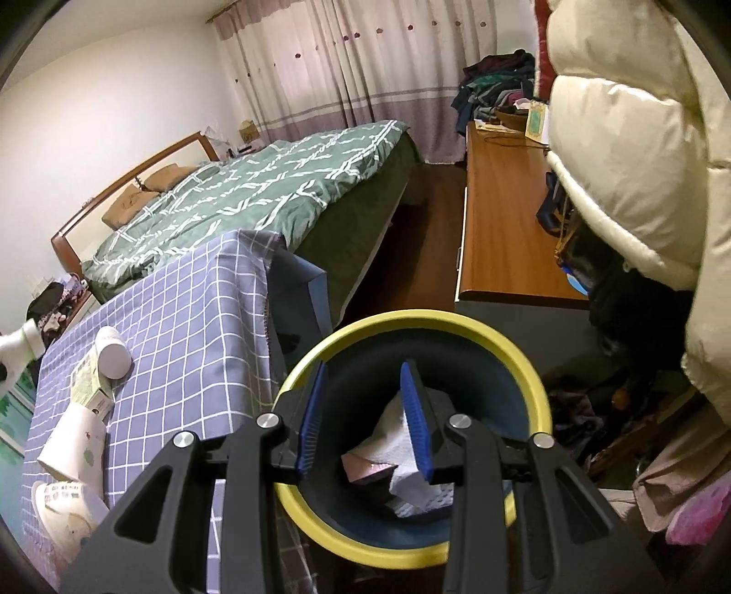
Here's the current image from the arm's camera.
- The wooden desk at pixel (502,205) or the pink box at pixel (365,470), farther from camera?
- the wooden desk
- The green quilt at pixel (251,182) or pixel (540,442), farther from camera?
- the green quilt at pixel (251,182)
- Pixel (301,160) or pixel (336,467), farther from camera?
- pixel (301,160)
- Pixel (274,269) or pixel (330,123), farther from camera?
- pixel (330,123)
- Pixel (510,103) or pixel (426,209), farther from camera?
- pixel (426,209)
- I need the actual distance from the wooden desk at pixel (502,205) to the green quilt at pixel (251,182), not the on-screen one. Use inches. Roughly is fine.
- 48 in
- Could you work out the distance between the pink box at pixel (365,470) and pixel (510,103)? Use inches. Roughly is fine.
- 73 in
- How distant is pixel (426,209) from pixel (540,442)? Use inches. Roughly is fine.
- 81 in
